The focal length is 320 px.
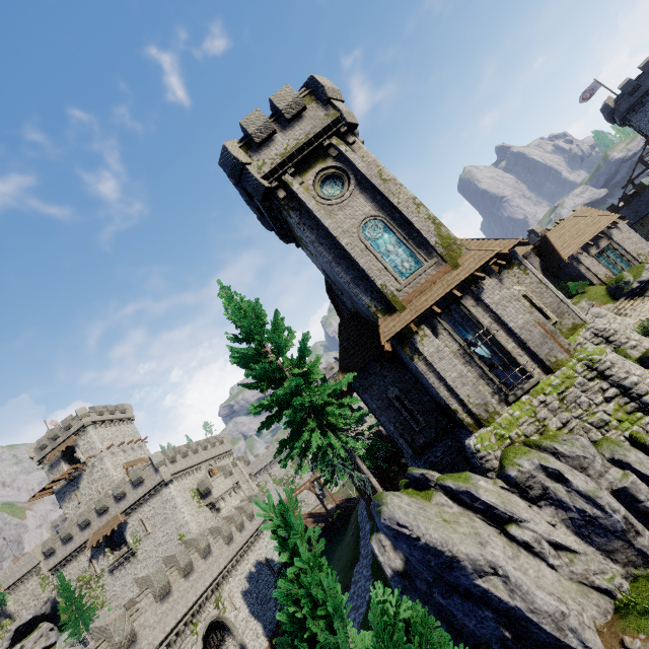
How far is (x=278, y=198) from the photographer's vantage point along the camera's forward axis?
18.5m

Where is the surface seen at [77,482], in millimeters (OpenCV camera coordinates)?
(-38665, 24692, 50812)

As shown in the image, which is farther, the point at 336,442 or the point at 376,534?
the point at 376,534

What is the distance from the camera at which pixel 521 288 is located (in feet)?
59.5

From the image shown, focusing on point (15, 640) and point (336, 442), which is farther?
point (15, 640)

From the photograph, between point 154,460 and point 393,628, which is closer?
point 393,628

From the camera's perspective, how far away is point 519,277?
18375 mm

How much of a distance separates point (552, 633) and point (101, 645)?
76.0 feet

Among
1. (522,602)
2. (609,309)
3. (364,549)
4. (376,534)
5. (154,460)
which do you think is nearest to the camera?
(522,602)

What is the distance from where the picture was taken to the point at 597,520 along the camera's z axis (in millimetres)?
10602

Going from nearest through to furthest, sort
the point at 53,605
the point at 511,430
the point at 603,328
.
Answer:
the point at 511,430
the point at 603,328
the point at 53,605

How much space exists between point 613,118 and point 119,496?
8853 cm

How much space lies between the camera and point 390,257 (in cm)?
1675

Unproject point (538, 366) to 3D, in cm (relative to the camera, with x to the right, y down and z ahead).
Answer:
(966, 189, 1461)

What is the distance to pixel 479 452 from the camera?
1373 centimetres

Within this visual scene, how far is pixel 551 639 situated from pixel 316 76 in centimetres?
2599

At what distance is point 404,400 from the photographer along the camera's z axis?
58.7ft

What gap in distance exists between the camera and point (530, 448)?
1319 centimetres

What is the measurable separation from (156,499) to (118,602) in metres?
12.7

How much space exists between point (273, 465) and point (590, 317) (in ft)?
228

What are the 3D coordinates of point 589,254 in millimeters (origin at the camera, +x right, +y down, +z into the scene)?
(26405, -7018, 32312)

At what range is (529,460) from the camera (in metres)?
12.2

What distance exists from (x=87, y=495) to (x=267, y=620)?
36.7 metres
